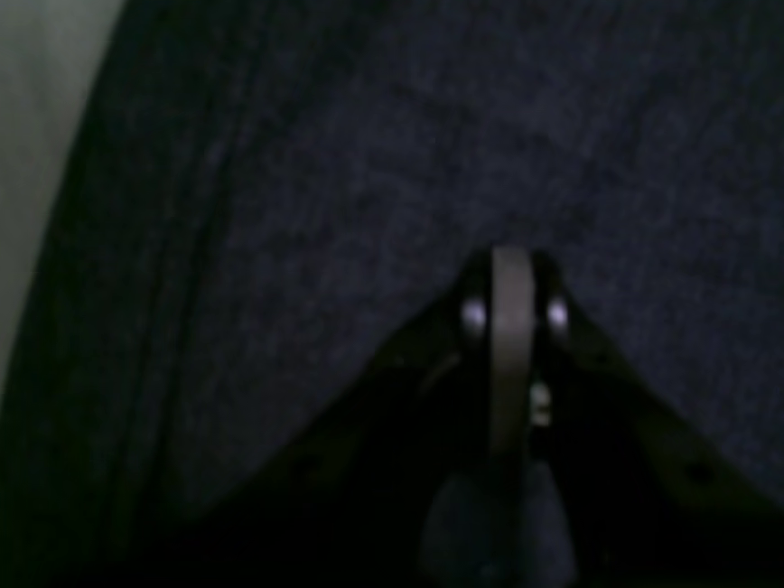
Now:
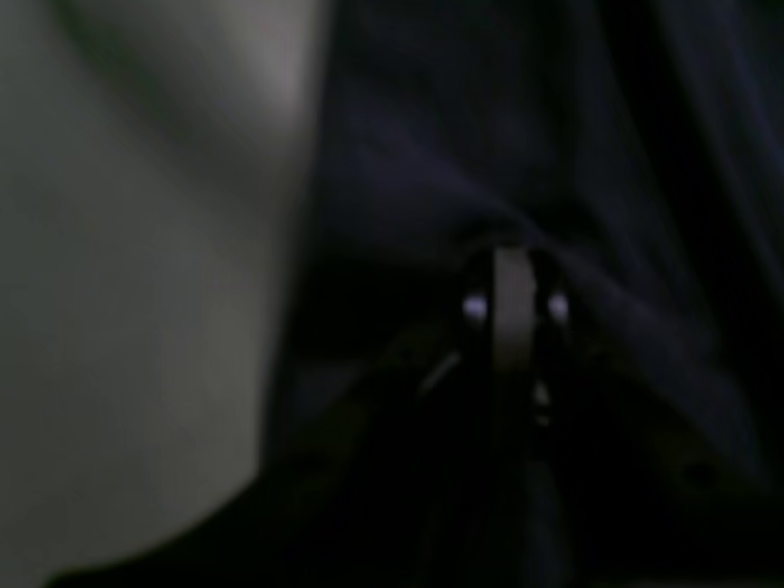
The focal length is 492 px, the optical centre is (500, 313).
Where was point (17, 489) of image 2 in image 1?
out of view
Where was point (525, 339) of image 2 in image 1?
moved
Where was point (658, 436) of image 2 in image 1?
on the gripper
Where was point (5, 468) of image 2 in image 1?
out of view
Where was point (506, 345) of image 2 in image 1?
moved
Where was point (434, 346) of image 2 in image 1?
on the gripper
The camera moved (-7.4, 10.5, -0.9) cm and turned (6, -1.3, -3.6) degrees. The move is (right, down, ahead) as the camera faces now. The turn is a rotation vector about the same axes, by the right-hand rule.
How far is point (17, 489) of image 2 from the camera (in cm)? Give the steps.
Match in image 1: out of view, so can't triangulate
Depth: about 9.1 cm
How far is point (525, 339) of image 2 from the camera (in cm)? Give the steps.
Match in image 1: it moved, so can't triangulate
Depth: about 10.0 cm
